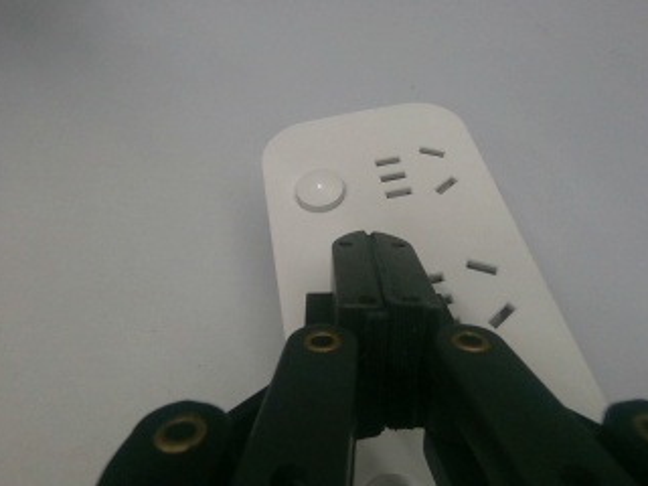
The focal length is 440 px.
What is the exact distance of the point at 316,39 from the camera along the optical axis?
22.8 centimetres

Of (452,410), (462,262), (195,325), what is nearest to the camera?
(452,410)

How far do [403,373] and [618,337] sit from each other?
98mm

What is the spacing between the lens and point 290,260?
123 millimetres

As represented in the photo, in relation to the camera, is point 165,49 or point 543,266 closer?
point 543,266

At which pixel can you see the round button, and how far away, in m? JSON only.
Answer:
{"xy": [320, 189], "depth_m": 0.134}

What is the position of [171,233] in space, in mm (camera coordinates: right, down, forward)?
(-58, -4, 167)

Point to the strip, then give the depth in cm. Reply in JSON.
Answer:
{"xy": [375, 191], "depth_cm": 13.4}

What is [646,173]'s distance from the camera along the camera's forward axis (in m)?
0.170

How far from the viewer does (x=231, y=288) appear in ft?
0.503

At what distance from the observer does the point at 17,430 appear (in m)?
0.132

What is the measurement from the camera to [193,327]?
0.481ft

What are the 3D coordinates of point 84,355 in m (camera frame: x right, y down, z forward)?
(-0.079, 0.037, 0.143)

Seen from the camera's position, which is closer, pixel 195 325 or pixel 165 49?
pixel 195 325

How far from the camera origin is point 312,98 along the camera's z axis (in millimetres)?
203

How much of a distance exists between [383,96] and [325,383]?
6.58 inches

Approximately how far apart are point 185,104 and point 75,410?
13.8 centimetres

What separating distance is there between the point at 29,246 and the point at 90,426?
78mm

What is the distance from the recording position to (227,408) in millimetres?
132
